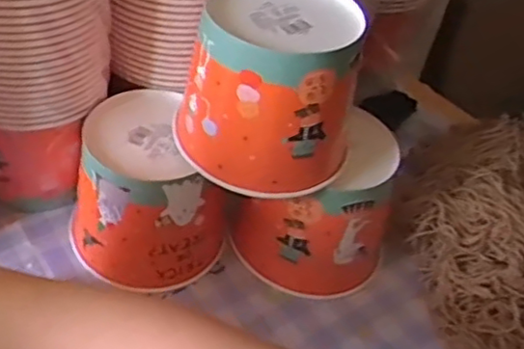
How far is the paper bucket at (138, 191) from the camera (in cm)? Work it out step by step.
Edges: (147, 89), (148, 293)
Physical size ≈ 19.7 cm
Apparent size = sqrt((148 - 147)^2 + (293 - 89)^2) = 204 px
Focal length ≈ 620 px
Distance from the camera = focal length * physical size / apparent size = 620 * 19.7 / 204 = 59.9 cm
